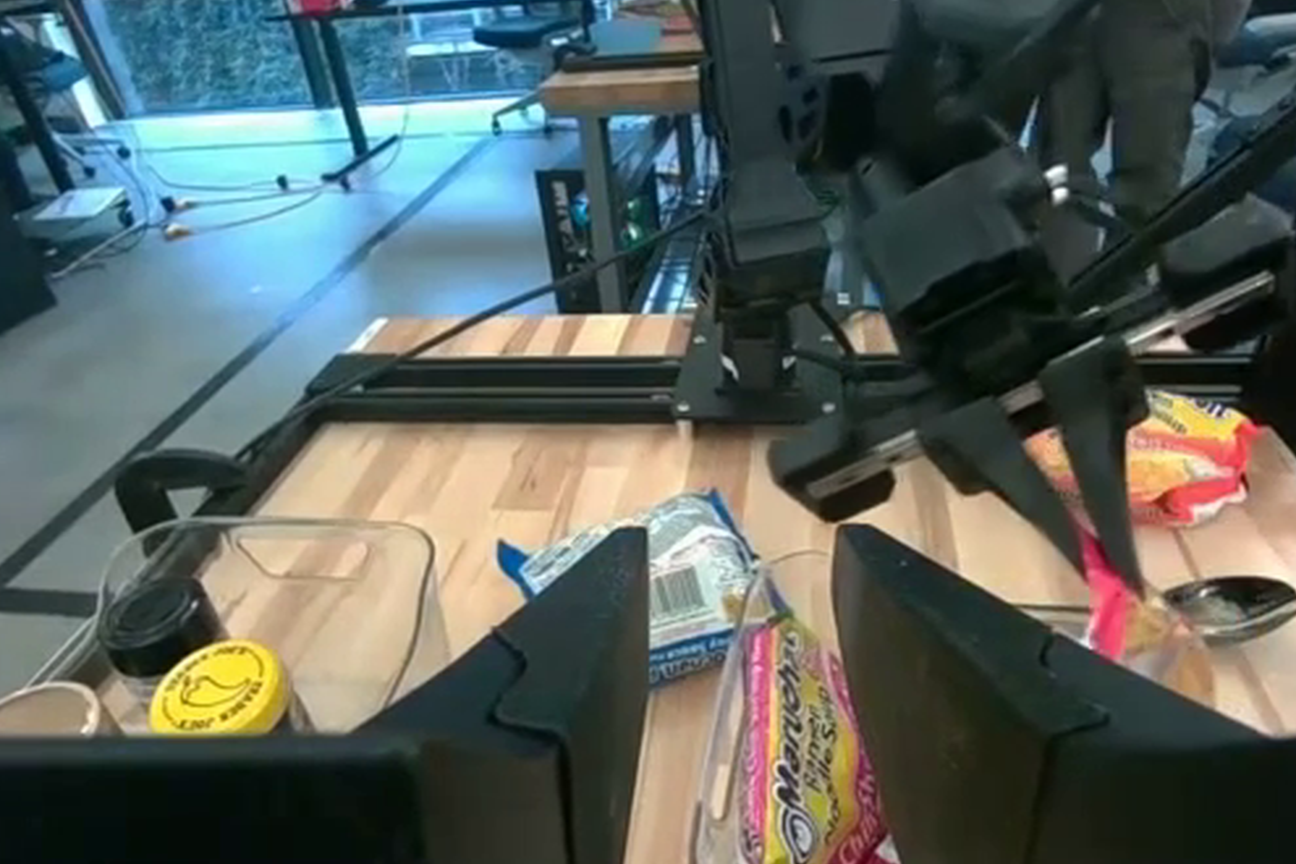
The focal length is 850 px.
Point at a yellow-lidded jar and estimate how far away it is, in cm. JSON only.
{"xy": [226, 695], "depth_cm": 32.1}
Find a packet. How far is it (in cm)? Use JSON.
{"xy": [702, 561], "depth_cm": 45.2}
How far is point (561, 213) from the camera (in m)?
2.550
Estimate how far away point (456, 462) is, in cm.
64.6
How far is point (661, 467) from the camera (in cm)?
61.6
